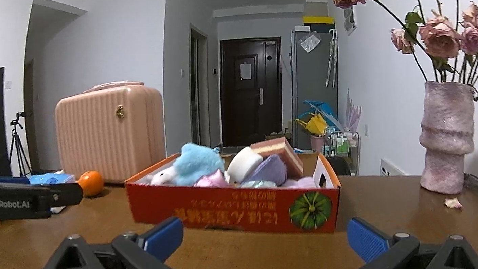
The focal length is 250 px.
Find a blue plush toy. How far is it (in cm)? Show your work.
Position in the image: (196, 161)
Edges: (173, 164), (223, 163)
Apparent size = sqrt((223 - 173)^2 + (164 - 163)^2) = 50 px
Real size ≈ 8.4 cm
Distance from the camera = focal length * real size / apparent size = 250 * 8.4 / 50 = 42.0 cm
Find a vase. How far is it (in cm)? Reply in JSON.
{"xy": [447, 120], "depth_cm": 41.2}
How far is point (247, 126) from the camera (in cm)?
485.0
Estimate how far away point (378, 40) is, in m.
1.369
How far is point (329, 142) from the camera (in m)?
2.037
